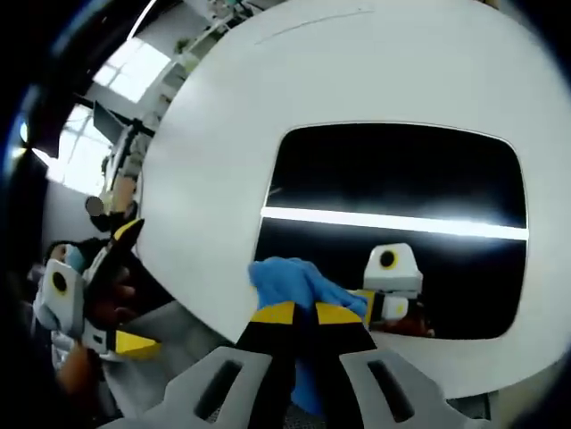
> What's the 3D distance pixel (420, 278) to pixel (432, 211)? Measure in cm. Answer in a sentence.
That's roughly 4.6 cm.
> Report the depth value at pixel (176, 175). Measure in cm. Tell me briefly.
Somewhere near 29.4 cm.
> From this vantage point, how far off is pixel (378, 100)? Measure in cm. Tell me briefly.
Approximately 14.4 cm.
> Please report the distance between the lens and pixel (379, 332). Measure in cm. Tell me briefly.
Close to 10.7 cm.
